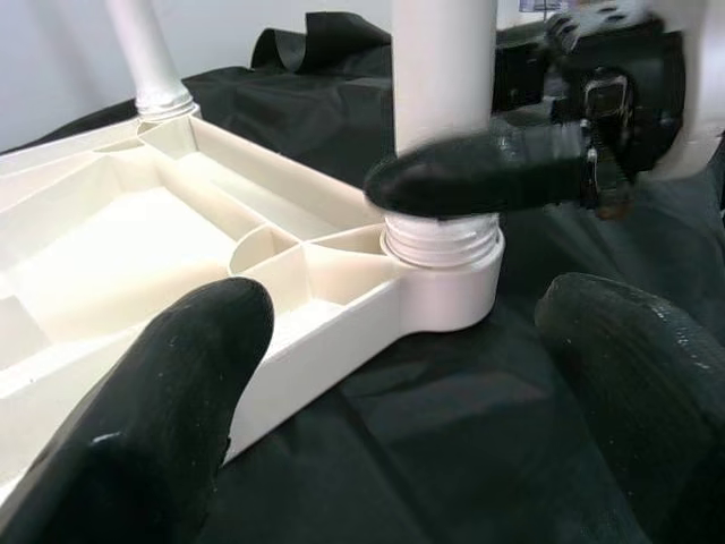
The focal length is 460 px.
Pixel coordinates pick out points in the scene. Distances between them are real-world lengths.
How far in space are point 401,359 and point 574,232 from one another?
123 millimetres

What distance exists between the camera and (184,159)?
371 millimetres

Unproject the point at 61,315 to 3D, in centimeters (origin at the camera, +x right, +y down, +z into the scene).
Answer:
(-14.9, 2.0, 21.8)

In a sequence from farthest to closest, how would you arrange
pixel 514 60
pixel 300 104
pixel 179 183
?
1. pixel 300 104
2. pixel 179 183
3. pixel 514 60

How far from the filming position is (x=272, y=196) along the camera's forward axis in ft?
1.046

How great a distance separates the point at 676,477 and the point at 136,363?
7.5 centimetres

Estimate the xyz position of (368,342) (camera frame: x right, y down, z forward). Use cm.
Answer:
(-0.1, 2.9, 19.3)

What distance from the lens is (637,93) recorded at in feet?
0.472

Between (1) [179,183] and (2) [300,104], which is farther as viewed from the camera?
(2) [300,104]

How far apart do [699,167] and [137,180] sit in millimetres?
340

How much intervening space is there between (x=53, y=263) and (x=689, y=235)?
358 millimetres

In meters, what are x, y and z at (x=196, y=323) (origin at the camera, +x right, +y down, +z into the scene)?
(-0.028, 0.008, 0.074)

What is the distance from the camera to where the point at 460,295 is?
0.196 m

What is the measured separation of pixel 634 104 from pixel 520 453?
119 millimetres

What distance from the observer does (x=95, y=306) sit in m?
0.221

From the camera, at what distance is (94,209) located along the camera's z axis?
1.041ft

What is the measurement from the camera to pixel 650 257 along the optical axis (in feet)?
0.741

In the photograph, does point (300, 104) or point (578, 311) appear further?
point (300, 104)

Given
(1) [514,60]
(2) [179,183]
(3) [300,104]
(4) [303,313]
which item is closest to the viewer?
(1) [514,60]

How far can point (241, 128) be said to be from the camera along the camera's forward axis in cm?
40.0

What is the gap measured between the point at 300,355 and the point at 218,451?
0.101 meters

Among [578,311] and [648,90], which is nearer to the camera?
[578,311]

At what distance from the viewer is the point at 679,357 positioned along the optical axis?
0.064m
